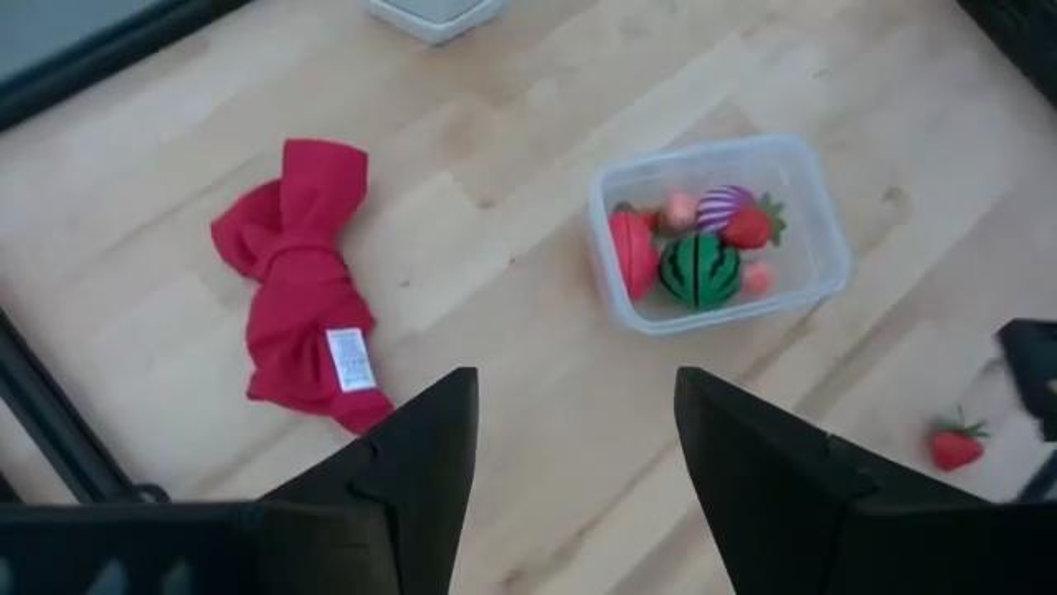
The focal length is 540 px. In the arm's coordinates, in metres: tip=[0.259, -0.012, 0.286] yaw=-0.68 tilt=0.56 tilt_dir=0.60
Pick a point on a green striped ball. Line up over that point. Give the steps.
Green striped ball: at (701, 270)
Going straight down, the gripper lands at: (477, 401)
Offset right in the image ≈ 0.153 m
Offset up in the image ≈ 0.090 m
Image right, in the arm's axes = (cos(yaw), sin(yaw)) = (cos(-0.68), sin(-0.68)) = (0.778, -0.629)
Image up, in the arm's axes = (-sin(yaw), cos(yaw)) = (0.629, 0.778)
Move = offset right × image right + offset up × image up = 0.153 × (0.778, -0.629) + 0.090 × (0.629, 0.778) = (0.176, -0.026) m
Target = tip + move = (0.259, -0.012) + (0.176, -0.026) = (0.435, -0.038) m
Distance to move = √(0.176² + (-0.026)²) = 0.178 m
Already lined up (within 0.02 m)? 0.178 ≥ 0.02, so no
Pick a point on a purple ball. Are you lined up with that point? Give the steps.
Purple ball: at (720, 209)
Going straight down, the gripper lands at: (477, 401)
Offset right in the image ≈ 0.183 m
Offset up in the image ≈ 0.146 m
Image right, in the arm's axes = (cos(yaw), sin(yaw)) = (cos(-0.68), sin(-0.68)) = (0.778, -0.629)
Image up, in the arm's axes = (-sin(yaw), cos(yaw)) = (0.629, 0.778)
Move = offset right × image right + offset up × image up = 0.183 × (0.778, -0.629) + 0.146 × (0.629, 0.778) = (0.234, -0.002) m
Target = tip + move = (0.259, -0.012) + (0.234, -0.002) = (0.493, -0.014) m
Distance to move = √(0.234² + (-0.002)²) = 0.234 m
Lined up (within 0.02 m)? 0.234 ≥ 0.02, so no
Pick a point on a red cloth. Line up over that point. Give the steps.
Red cloth: at (296, 271)
Going straight down, the gripper lands at: (477, 401)
Offset right in the image ≈ -0.122 m
Offset up in the image ≈ 0.083 m
Image right, in the arm's axes = (cos(yaw), sin(yaw)) = (cos(-0.68), sin(-0.68)) = (0.778, -0.629)
Image up, in the arm's axes = (-sin(yaw), cos(yaw)) = (0.629, 0.778)
Move = offset right × image right + offset up × image up = -0.122 × (0.778, -0.629) + 0.083 × (0.629, 0.778) = (-0.043, 0.141) m
Target = tip + move = (0.259, -0.012) + (-0.043, 0.141) = (0.216, 0.129) m
Distance to move = √((-0.043)² + 0.141²) = 0.147 m
Already lined up (within 0.02 m)? 0.147 ≥ 0.02, so no
